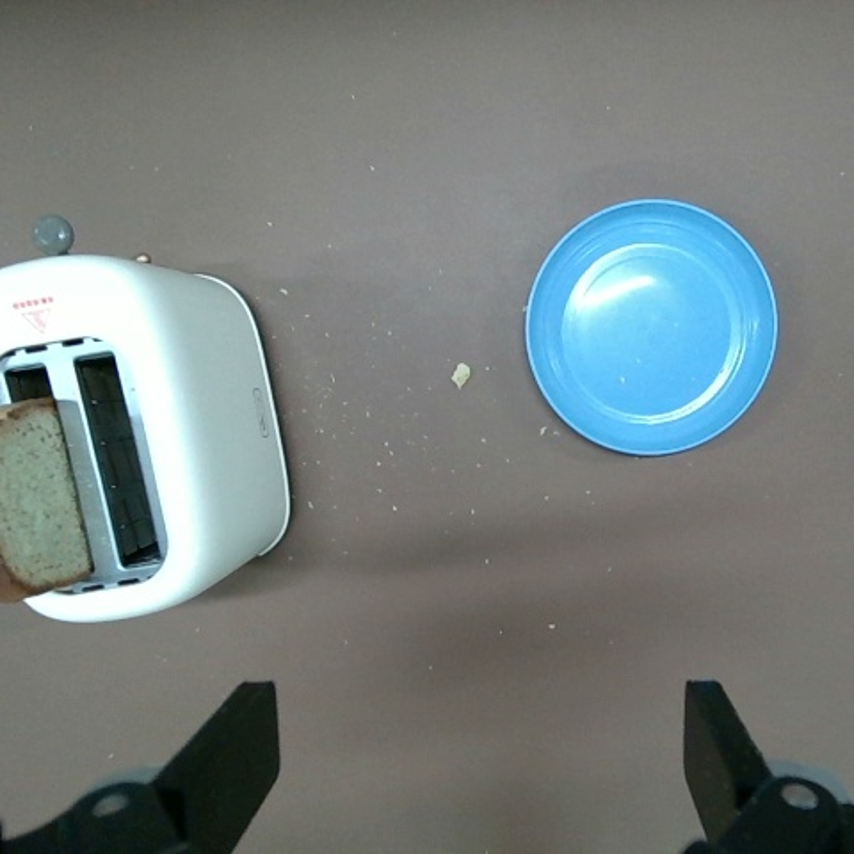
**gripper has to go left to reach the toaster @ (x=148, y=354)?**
yes

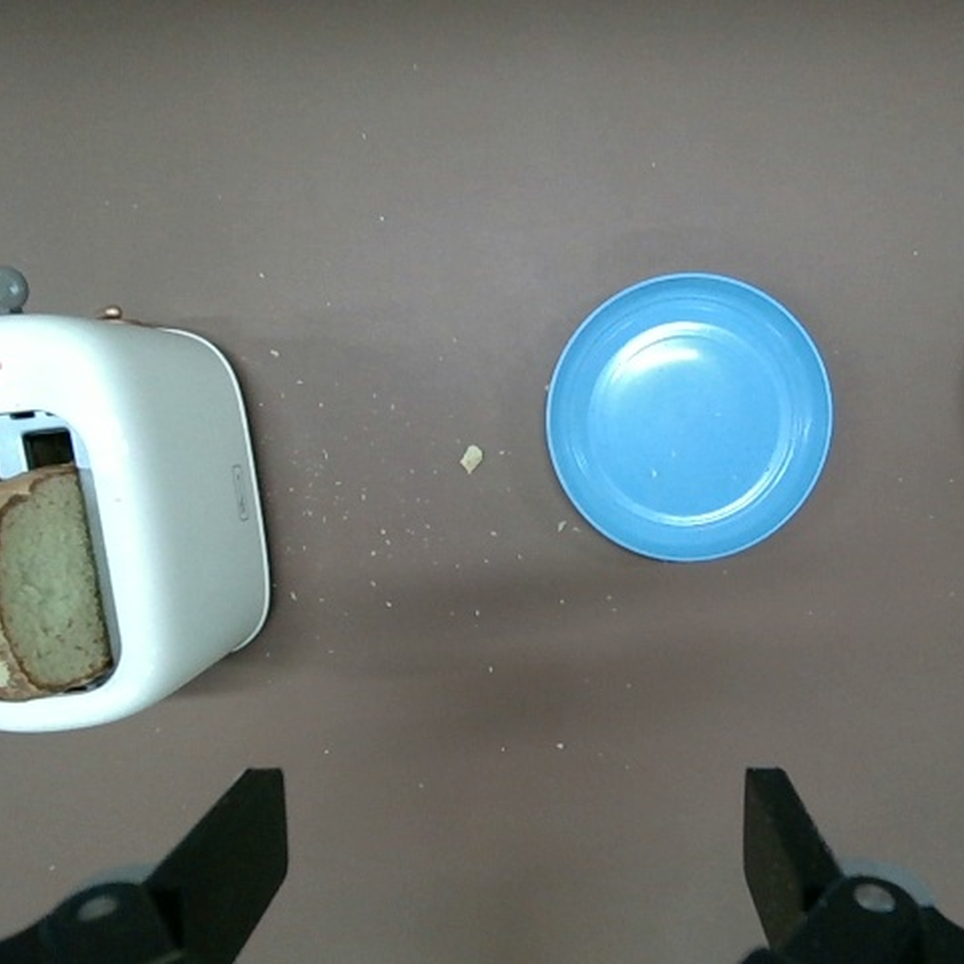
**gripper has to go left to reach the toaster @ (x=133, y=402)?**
yes

